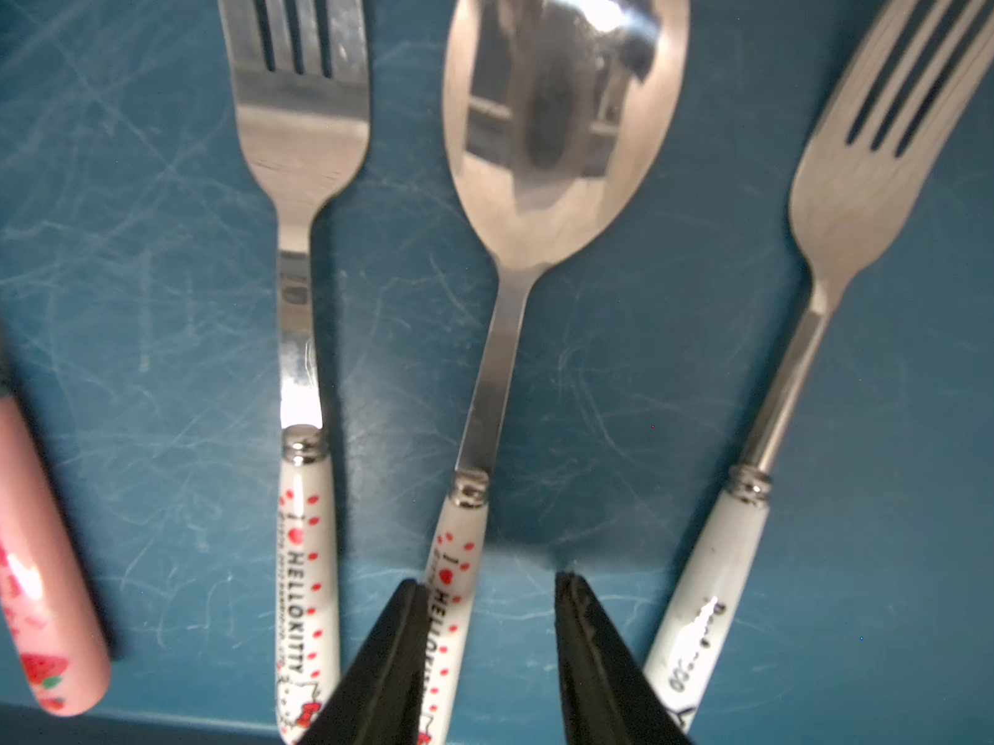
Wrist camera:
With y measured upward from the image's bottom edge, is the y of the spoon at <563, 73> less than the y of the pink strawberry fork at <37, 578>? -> no
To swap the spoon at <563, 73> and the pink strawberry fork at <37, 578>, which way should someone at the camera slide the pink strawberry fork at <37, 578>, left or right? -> right
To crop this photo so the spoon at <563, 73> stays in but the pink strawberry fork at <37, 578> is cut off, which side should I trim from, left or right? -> left
